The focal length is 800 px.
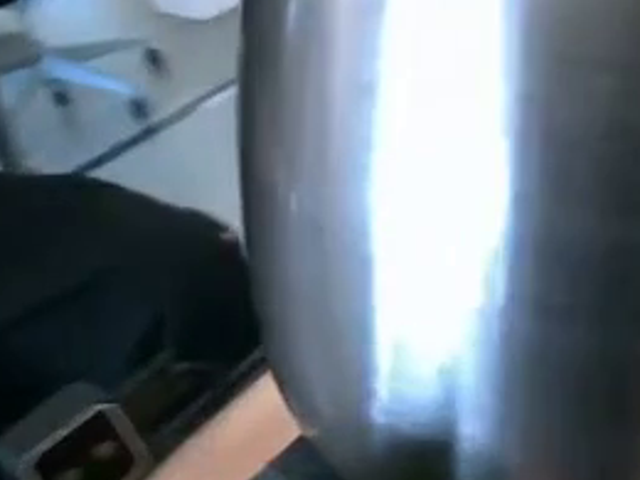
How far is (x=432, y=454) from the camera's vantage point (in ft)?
0.203

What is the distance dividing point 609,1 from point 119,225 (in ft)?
1.997

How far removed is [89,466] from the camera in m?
0.336

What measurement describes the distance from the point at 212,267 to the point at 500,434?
21.71 inches

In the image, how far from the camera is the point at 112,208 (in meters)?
0.653

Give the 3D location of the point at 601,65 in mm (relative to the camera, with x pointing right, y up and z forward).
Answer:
(18, 11, 49)

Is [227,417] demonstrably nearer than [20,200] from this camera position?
Yes

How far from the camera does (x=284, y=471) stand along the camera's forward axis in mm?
76

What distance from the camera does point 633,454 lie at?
56 millimetres

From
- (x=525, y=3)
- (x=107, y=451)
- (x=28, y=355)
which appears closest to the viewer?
(x=525, y=3)

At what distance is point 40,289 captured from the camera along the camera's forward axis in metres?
0.586

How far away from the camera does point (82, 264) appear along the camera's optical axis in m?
0.601

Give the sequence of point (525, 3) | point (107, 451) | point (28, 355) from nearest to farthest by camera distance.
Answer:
1. point (525, 3)
2. point (107, 451)
3. point (28, 355)

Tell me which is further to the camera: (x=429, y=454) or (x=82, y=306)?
(x=82, y=306)

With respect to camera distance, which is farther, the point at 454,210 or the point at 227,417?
the point at 227,417

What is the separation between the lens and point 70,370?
0.552 metres

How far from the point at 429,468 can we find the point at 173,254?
0.558 meters

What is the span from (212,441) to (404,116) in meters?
0.329

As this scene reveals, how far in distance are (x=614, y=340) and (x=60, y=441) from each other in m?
0.309

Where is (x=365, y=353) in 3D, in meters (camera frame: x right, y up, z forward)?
(0.004, -0.009, 0.062)

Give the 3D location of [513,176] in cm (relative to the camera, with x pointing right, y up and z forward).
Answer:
(1.3, 0.4, 5.3)

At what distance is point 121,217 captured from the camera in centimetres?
64.5
